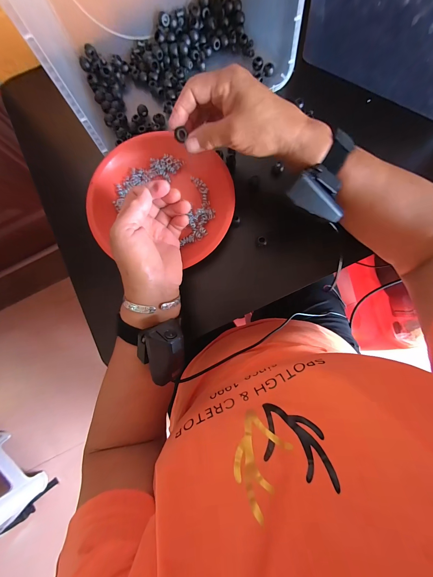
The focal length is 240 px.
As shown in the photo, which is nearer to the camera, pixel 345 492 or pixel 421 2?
pixel 345 492

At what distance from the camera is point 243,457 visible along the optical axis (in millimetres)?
196

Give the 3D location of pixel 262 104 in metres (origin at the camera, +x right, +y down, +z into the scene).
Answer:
(0.043, -0.172, 0.219)

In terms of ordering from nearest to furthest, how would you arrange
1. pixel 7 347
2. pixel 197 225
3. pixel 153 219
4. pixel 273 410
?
pixel 273 410
pixel 153 219
pixel 197 225
pixel 7 347

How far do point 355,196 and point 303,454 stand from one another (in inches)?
9.98

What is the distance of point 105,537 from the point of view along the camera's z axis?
0.601 ft

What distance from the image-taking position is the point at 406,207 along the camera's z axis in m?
0.239

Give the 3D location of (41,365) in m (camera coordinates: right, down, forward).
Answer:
(-0.862, 0.377, 1.158)

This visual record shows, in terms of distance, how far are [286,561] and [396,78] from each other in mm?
530

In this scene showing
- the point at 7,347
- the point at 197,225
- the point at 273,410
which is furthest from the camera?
the point at 7,347

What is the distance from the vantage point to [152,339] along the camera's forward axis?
8.32 inches

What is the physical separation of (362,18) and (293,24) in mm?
80

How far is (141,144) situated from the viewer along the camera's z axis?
0.338 m

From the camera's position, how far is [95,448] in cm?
27.0

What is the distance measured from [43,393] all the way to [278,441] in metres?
1.360

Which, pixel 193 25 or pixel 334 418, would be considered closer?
pixel 334 418

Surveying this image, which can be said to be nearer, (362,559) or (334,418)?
(362,559)

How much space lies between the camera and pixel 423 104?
1.101ft

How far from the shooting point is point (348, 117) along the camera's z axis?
479 mm

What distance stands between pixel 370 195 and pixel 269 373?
0.217 meters

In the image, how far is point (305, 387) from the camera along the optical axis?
0.740ft

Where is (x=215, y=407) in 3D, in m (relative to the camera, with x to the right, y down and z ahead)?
(-0.001, 0.123, 0.243)

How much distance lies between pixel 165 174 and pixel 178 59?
18.1 centimetres
